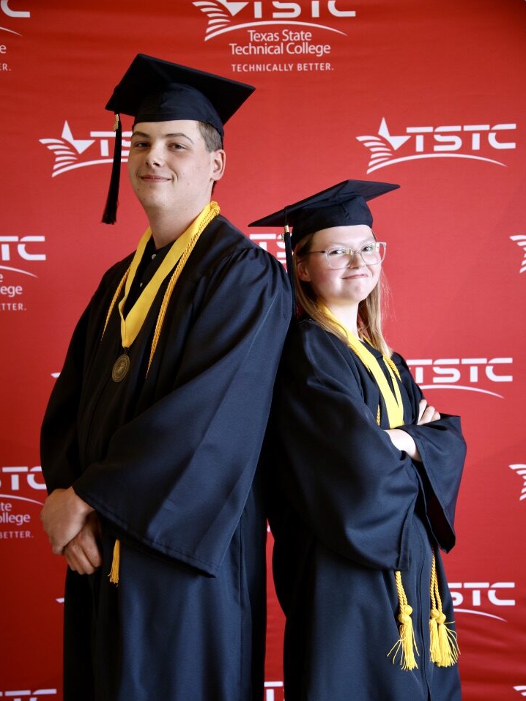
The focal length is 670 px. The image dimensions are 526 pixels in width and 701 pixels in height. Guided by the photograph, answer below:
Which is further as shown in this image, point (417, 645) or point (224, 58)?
point (224, 58)

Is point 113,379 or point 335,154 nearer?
point 113,379

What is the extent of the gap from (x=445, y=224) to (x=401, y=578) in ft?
5.68

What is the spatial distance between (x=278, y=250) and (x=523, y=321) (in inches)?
46.0

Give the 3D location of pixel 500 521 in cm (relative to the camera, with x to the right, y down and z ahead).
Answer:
(109, 78, 308)

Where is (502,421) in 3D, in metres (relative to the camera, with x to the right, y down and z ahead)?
(1.10, 0.33, 3.06)

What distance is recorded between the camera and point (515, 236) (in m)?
3.03

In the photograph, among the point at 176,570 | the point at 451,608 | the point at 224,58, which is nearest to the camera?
the point at 176,570

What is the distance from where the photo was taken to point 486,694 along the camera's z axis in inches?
122

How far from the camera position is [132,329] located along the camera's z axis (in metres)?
1.81

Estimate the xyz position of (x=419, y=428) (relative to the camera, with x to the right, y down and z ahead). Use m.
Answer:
(0.45, 0.23, 1.94)

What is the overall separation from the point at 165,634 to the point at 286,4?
2637 millimetres

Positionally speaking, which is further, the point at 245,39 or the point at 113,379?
the point at 245,39

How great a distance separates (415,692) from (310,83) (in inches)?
95.9

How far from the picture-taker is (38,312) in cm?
298

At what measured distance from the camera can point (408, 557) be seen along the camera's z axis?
1.77 m

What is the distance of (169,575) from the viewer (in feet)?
5.36

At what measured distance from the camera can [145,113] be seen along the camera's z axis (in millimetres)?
1867

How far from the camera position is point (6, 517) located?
302 cm

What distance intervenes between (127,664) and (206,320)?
2.80 ft

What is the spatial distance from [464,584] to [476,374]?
978 millimetres

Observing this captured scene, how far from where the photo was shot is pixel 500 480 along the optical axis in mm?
3072

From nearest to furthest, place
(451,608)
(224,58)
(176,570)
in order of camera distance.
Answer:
(176,570)
(451,608)
(224,58)
